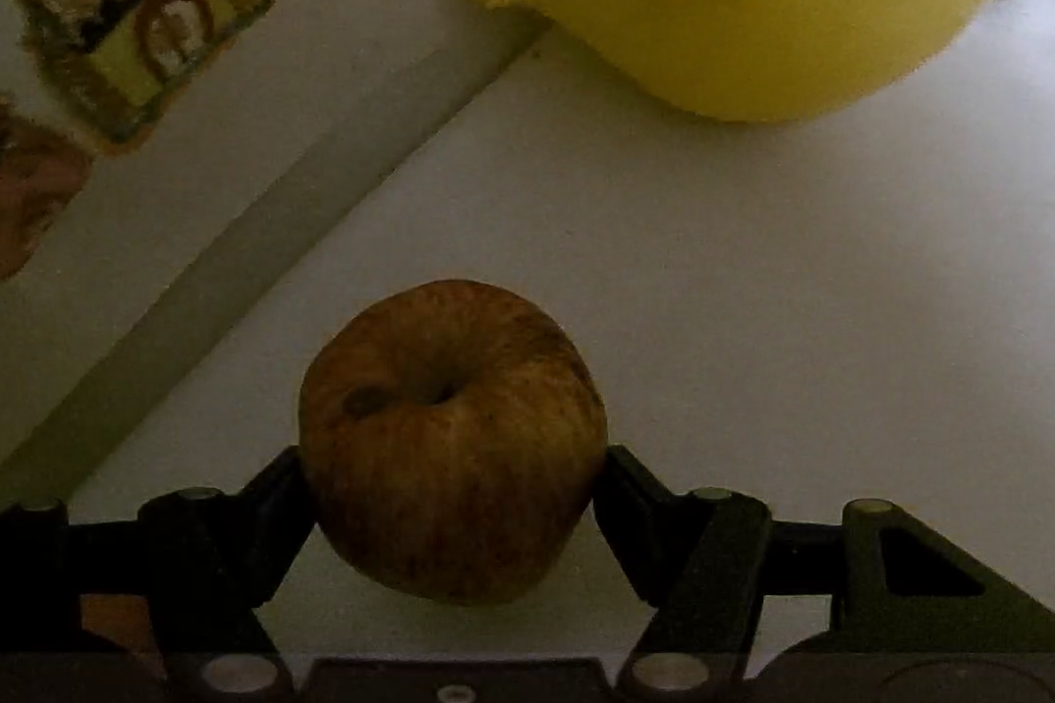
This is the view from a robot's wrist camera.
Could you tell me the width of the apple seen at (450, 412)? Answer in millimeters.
53
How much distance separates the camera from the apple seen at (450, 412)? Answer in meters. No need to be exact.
0.11
